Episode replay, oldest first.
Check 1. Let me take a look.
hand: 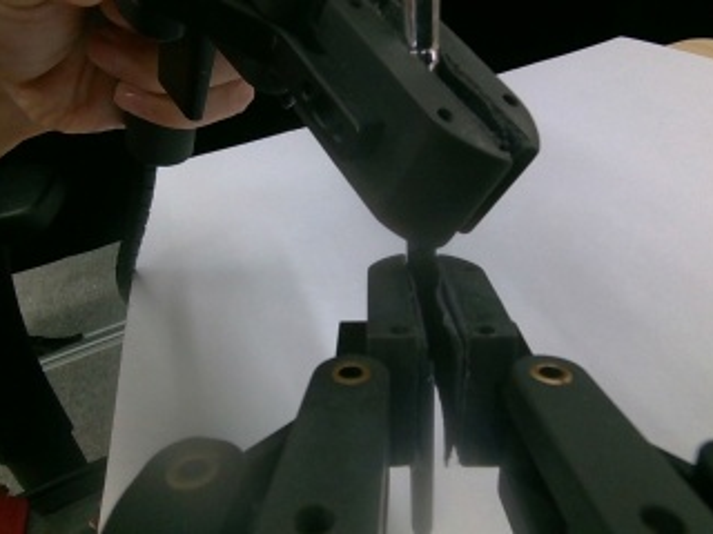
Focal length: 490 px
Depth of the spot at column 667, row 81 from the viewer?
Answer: 0.393m
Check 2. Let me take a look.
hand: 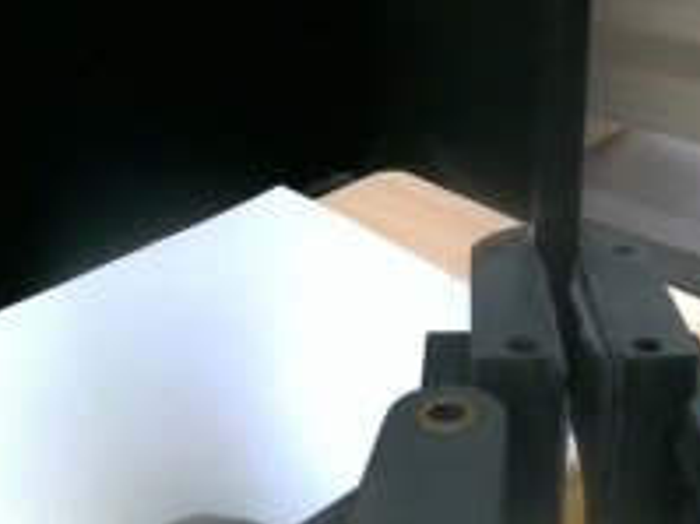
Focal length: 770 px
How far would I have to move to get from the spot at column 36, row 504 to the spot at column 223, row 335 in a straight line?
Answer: 0.124m
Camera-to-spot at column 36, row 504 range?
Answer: 0.365m
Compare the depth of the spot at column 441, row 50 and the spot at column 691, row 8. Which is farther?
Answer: The spot at column 691, row 8
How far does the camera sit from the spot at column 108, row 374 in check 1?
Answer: 1.228m
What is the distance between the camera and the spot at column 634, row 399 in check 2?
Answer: 0.074m
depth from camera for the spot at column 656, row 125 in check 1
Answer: 0.343m
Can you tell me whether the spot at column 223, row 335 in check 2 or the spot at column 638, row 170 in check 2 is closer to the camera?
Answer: The spot at column 223, row 335 in check 2
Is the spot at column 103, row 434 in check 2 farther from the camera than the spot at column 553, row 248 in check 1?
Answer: Yes
